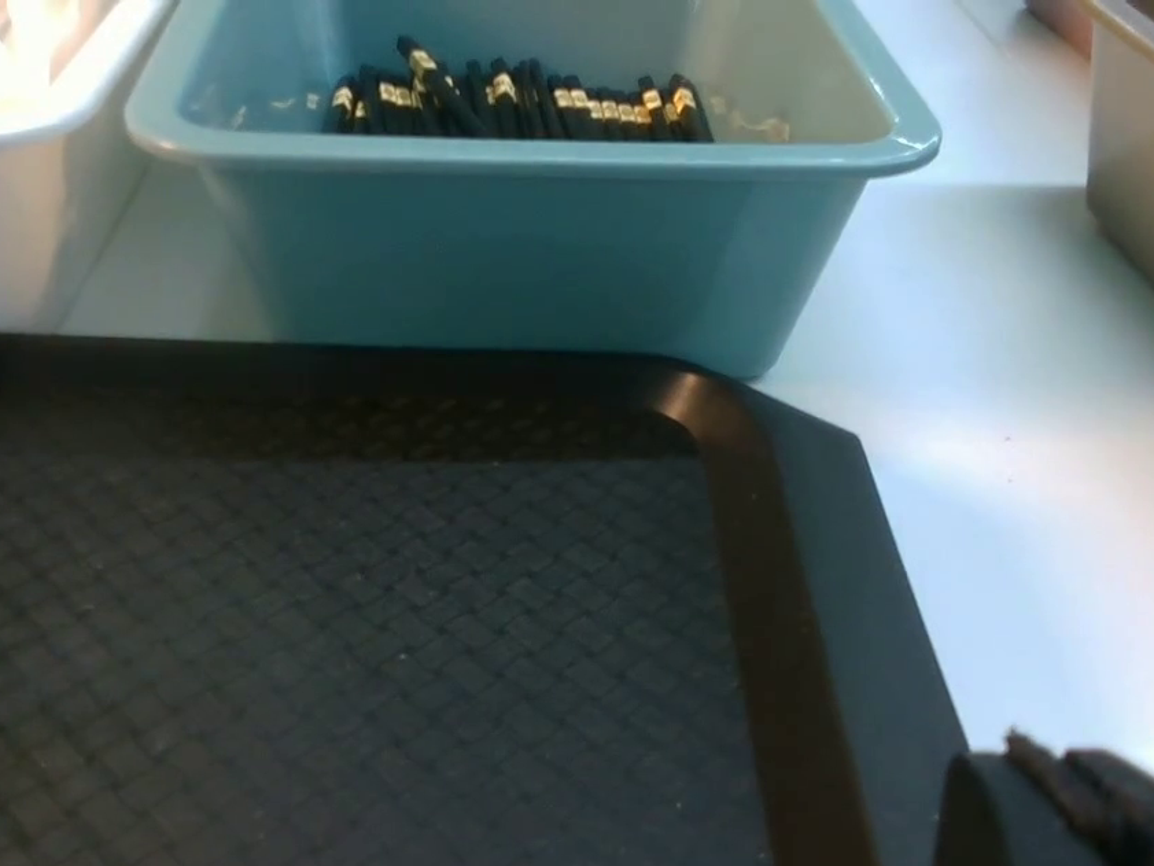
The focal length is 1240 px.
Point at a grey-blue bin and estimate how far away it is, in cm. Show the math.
Location: (424, 242)
Opposite edges: (209, 188), (862, 188)
Apparent size = 862 - 209 = 653 px
True size ~ 18.8 cm
Depth = focal length * true size / apparent size = 1240 * 18.8 / 653 = 35.7 cm
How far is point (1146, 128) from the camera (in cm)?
47.1
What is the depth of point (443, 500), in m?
0.355
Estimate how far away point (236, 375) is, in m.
0.391
